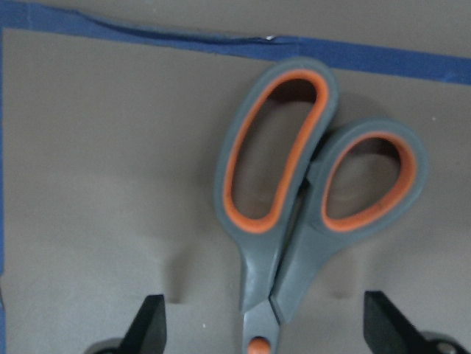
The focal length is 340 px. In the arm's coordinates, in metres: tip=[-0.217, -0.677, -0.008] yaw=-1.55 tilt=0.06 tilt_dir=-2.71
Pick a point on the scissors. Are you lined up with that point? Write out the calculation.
Scissors: at (275, 280)
Where the gripper would land: (262, 301)
Gap right in the picture ≈ 0.005 m
Gap up in the picture ≈ 0.018 m
Picture right, in the arm's axes = (cos(yaw), sin(yaw)) = (cos(-1.55), sin(-1.55)) = (0.021, -1.000)
Picture up, in the arm's axes = (-sin(yaw), cos(yaw)) = (1.000, 0.021)
Move = gap right * picture right + gap up * picture up = 0.005 * (0.021, -1.000) + 0.018 * (1.000, 0.021) = (0.018, -0.005) m
New position = tip + move = (-0.217, -0.677) + (0.018, -0.005) = (-0.199, -0.682) m
Distance to move = sqrt(0.018^2 + (-0.005)^2) = 0.019 m
Lined up (within 0.02 m)? 0.019 < 0.02, so yes
